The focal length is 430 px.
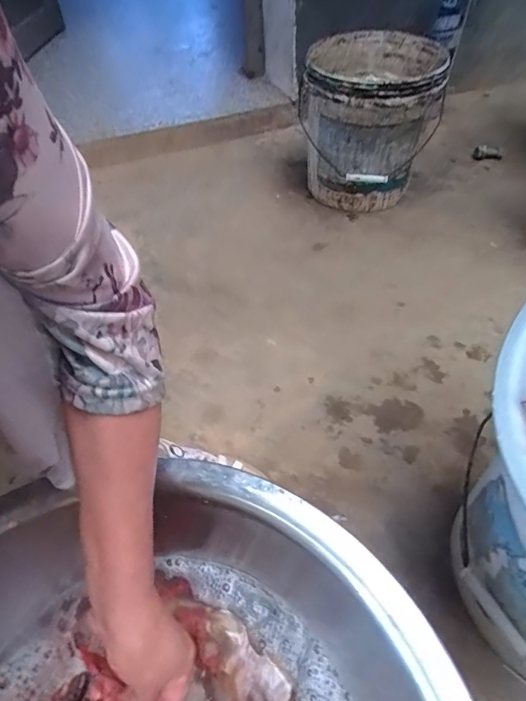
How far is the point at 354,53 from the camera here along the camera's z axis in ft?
2.83

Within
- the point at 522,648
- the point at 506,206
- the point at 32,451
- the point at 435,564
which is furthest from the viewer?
the point at 506,206

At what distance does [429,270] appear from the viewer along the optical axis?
810 millimetres

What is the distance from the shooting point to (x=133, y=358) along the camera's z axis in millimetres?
292

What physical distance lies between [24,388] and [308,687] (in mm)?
339

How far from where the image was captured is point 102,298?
26.7cm

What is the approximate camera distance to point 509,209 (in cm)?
90.4

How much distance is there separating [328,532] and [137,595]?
0.15 metres

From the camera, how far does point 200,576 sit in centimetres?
42.4

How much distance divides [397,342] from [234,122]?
70.9 cm

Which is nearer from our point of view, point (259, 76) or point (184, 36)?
point (259, 76)

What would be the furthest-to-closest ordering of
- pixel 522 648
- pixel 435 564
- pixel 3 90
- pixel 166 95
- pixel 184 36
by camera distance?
pixel 184 36 > pixel 166 95 > pixel 435 564 > pixel 522 648 > pixel 3 90

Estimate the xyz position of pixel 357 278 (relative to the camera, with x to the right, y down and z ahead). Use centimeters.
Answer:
(17.1, -13.0, 77.4)

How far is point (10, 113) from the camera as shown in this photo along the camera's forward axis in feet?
0.58

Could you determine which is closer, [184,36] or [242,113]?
[242,113]

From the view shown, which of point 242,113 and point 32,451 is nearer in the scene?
point 32,451

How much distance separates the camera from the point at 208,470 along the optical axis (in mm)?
364

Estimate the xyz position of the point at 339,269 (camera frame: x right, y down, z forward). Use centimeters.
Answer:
(14.0, -14.8, 78.3)

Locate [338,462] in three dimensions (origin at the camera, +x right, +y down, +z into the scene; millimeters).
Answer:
(96, 142, 544)

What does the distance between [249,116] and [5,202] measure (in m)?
1.01

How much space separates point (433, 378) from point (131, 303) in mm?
490

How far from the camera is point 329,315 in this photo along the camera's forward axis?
69.8 cm

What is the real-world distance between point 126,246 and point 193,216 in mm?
633
